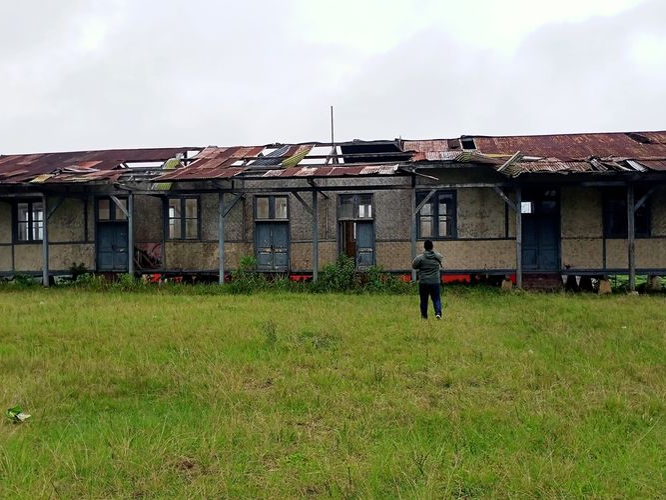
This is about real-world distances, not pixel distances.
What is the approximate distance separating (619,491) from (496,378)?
2.57 meters

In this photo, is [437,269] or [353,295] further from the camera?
[353,295]

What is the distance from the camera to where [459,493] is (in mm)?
3736

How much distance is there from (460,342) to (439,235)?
9344 millimetres

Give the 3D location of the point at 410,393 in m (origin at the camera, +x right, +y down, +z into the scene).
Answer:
(0.76, 1.41, 5.82)

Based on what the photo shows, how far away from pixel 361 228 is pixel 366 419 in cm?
1304

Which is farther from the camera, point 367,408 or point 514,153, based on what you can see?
point 514,153

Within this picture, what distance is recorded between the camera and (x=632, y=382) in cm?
613

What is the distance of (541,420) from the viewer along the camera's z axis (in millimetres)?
4974

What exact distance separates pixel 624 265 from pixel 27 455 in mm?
15923

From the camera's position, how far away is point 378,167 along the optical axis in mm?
15847

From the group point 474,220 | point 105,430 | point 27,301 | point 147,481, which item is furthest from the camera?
point 474,220

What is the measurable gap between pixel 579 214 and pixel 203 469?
15.1 metres

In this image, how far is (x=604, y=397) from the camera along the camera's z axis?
553cm

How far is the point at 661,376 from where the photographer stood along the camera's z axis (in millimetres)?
6270

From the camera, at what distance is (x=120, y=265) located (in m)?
18.4

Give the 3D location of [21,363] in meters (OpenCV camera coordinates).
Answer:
(-3.75, 1.37, 7.03)

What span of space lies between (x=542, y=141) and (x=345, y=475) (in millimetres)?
17137

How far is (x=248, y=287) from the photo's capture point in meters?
15.6

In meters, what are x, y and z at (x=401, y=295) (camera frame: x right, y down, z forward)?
(1.70, 1.12, 14.63)

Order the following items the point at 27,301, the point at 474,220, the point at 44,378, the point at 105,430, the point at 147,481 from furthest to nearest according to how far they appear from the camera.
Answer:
the point at 474,220
the point at 27,301
the point at 44,378
the point at 105,430
the point at 147,481

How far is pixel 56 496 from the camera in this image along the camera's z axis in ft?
11.9

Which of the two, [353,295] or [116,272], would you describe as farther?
[116,272]
